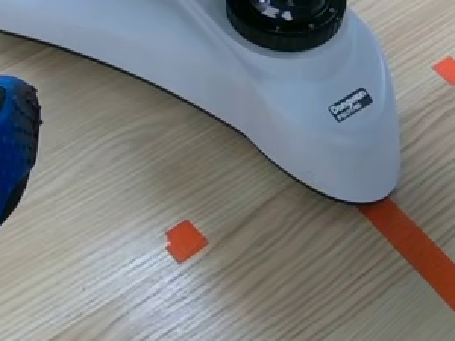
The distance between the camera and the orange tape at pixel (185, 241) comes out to 32.4 cm.
